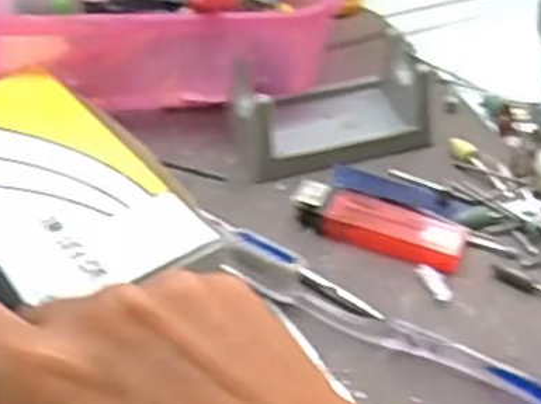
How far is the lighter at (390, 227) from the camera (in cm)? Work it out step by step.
Edge pixels: (292, 199), (464, 252)
True span ≈ 8.2 cm
Apparent span = √((464 - 292)² + (252 - 199)²) = 180 px
Focal length ≈ 800 px
Distance from the camera = focal length · true span / apparent span = 800 · 8.2 / 180 = 36.4 cm
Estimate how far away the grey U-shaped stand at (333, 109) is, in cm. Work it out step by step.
Edge pixels: (231, 128), (427, 84)
True span ≈ 10.1 cm
Apparent span = √((427 - 231)² + (128 - 84)²) = 201 px
Distance from the camera = focal length · true span / apparent span = 800 · 10.1 / 201 = 40.2 cm
